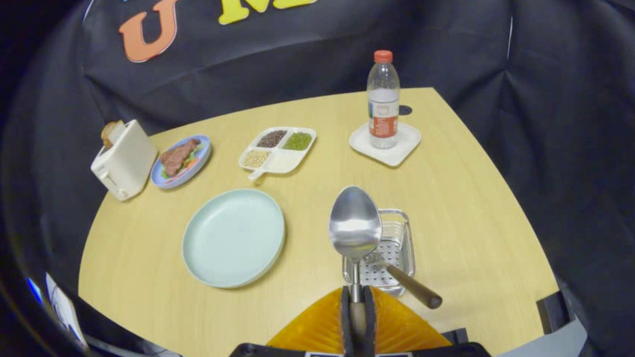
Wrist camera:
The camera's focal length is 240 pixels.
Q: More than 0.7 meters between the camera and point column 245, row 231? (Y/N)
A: N
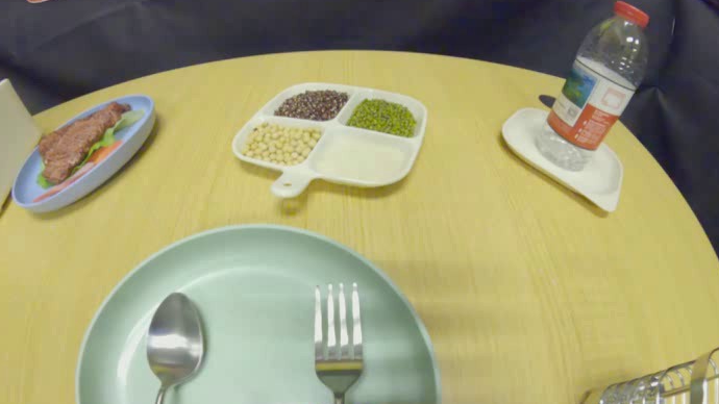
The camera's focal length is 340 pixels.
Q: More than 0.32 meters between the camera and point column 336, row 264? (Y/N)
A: N
